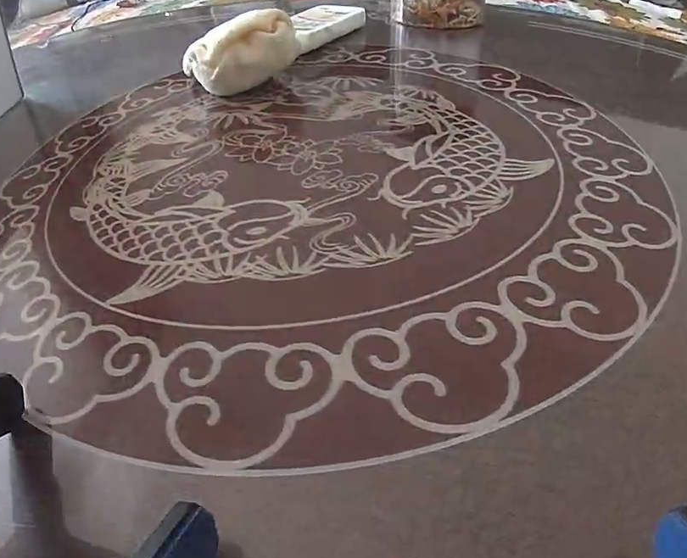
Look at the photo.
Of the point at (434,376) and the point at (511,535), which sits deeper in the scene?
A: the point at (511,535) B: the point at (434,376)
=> B
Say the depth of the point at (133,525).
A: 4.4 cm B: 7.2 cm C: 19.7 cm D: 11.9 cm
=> D
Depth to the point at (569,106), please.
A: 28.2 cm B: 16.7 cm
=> A
